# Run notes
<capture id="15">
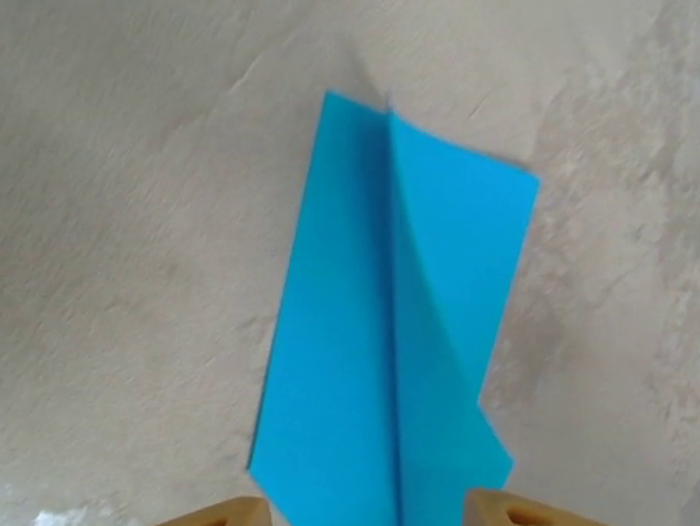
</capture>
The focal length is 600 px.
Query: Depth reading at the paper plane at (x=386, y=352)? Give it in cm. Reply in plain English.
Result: 18.3 cm.
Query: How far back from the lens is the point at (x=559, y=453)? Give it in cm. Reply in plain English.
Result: 28.2 cm or so.
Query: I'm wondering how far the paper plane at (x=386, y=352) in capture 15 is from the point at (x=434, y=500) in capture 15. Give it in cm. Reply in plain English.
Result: Estimated: 5.9 cm.
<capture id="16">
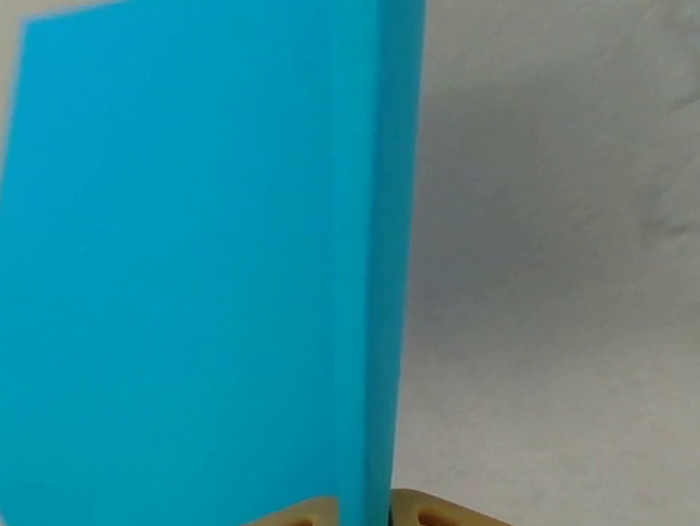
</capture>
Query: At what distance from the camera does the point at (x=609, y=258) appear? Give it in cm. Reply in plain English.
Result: It's 13.5 cm away.
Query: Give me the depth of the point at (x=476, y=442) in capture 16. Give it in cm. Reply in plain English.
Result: I'd say 15.8 cm.
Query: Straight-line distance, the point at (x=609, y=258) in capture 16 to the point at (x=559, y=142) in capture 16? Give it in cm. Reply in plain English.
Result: Straight line: 3.0 cm.
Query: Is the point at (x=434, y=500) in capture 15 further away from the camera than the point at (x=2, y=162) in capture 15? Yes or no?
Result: Yes
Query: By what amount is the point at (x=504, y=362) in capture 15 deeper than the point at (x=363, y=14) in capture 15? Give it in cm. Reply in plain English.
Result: 7.7 cm.
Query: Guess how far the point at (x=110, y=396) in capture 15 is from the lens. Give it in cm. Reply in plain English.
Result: Approximately 12.8 cm.
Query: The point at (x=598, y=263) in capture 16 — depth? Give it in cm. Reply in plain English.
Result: About 13.7 cm from the camera.
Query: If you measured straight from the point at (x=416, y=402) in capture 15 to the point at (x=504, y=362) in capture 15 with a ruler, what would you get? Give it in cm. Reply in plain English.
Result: I'd say 5.5 cm.
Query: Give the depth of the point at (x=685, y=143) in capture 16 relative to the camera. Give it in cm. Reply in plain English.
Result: 12.5 cm or so.
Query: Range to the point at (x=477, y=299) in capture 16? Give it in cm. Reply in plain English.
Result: Around 15.5 cm.
